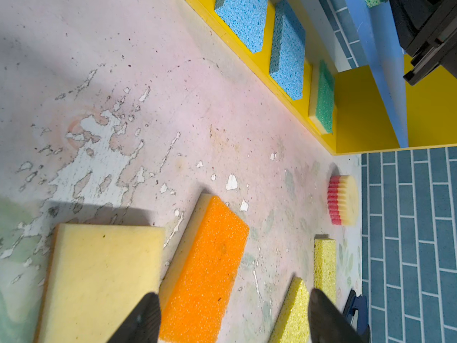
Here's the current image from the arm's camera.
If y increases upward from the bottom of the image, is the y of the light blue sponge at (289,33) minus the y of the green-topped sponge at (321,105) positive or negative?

Positive

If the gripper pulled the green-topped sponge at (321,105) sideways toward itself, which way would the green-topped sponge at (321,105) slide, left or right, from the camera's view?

Left

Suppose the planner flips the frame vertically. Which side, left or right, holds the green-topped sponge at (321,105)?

Right

